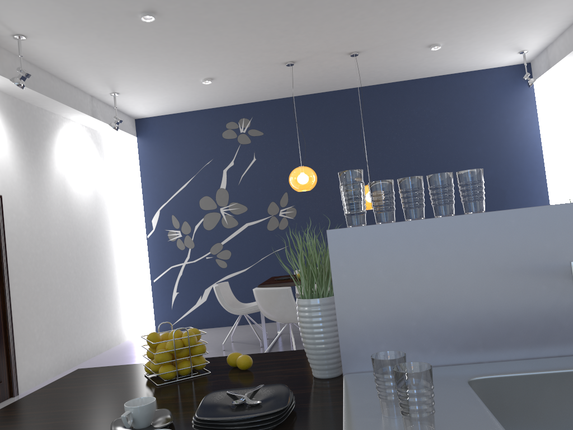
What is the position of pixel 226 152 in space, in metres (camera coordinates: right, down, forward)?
(-0.96, -1.01, 7.95)

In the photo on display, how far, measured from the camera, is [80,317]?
640 centimetres

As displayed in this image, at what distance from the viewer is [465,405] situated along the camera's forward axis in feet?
3.34

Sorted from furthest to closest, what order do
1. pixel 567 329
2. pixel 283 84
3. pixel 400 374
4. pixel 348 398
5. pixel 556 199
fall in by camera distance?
1. pixel 556 199
2. pixel 283 84
3. pixel 567 329
4. pixel 348 398
5. pixel 400 374

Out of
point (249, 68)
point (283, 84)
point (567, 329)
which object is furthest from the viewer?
point (283, 84)

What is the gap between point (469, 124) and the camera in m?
7.52

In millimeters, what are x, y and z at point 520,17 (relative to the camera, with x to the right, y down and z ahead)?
(2683, -2260, 5685)

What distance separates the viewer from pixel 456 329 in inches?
51.7

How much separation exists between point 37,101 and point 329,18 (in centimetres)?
350

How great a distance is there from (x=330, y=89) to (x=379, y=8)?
2.70 meters

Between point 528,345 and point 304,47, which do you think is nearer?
point 528,345

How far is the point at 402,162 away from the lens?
7619 millimetres

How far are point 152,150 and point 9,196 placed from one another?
3029 millimetres

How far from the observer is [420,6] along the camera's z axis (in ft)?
16.8

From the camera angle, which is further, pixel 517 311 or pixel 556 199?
pixel 556 199

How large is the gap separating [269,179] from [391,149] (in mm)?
1959

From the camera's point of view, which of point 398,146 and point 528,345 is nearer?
point 528,345

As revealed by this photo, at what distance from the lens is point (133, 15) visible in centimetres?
461

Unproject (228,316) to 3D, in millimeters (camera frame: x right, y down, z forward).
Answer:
(-917, 1599, 7857)

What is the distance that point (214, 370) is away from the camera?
1.76 metres

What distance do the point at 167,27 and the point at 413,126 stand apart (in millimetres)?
4166

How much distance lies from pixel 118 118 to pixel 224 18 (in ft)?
8.39

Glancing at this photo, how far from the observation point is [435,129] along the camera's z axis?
7.58 meters
